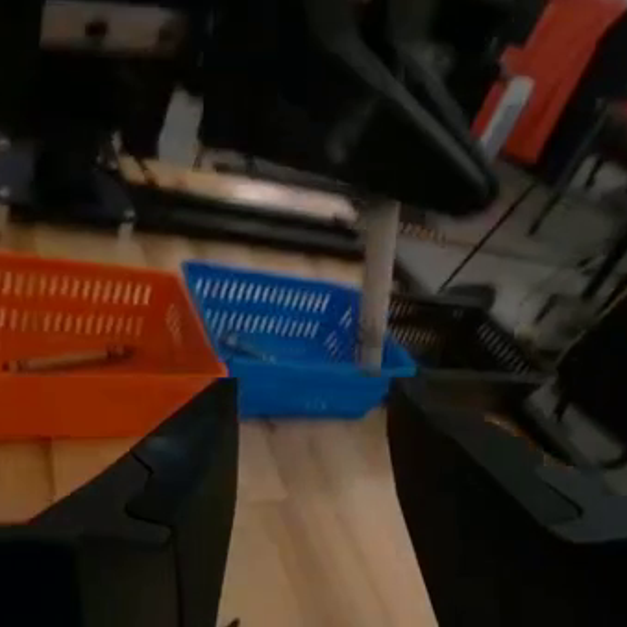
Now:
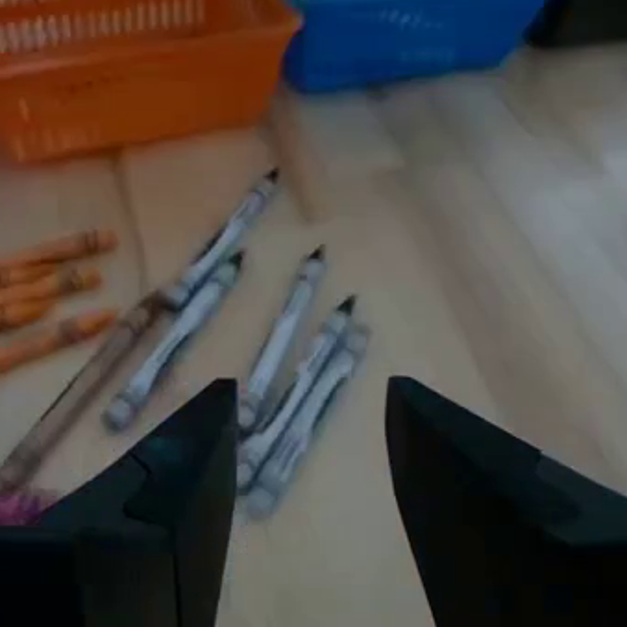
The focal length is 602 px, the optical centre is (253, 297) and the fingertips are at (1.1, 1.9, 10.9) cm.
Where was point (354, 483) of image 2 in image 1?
out of view
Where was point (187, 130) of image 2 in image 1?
[113, 433]
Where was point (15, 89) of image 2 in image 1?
out of view
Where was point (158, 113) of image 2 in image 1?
[94, 418]
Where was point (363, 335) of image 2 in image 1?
out of view
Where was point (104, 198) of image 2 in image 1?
[32, 481]
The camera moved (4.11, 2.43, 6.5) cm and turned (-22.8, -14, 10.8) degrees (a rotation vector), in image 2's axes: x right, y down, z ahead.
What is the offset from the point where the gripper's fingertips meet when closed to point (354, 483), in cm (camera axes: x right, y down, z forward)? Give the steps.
Same point in image 1: out of view, so can't triangulate
Estimated depth ≈ 20.2 cm
Right of the camera = (x - centre x) · depth / focal length = (354 - 253) · 20.2 / 602 = 3.4 cm
Down from the camera = (y - centre y) · depth / focal length = (483 - 297) · 20.2 / 602 = 6.2 cm
Offset = (right, down, depth) - fingertips = (3.4, 6.2, 20.2) - (1.1, 1.9, 10.9) = (2.3, 4.3, 9.3) cm
Between the fingers? no
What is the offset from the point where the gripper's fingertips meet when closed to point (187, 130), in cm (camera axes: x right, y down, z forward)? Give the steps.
Same point in image 1: (113, 433)
Lens distortion: small
Corrected for the turn = (113, 433) rotated by (22.8, 14, -10.8) degrees = (269, 199)
Parallax in x = 269 - 187 = 82 px
Pixels from centre = 269 - 253 = 16 px
Depth = (focal length · move right - pixels from centre · move ahead) / parallax = (602 · 4.11 - 16 · 6.5) / 82 = (2474.22 - 104) / 82 = 2370.22 / 82 = 28.9 cm
Right of the camera = (x - centre x) · depth / focal length = (187 - 253) · 28.9 / 602 = -3.2 cm
Down from the camera = (y - centre y) · depth / focal length = (130 - 297) · 28.9 / 602 = -8.0 cm
Offset = (right, down, depth) - fingertips = (-3.2, -8.0, 28.9) - (1.1, 1.9, 10.9) = (-4.3, -9.9, 18.0) cm
Between the fingers? no
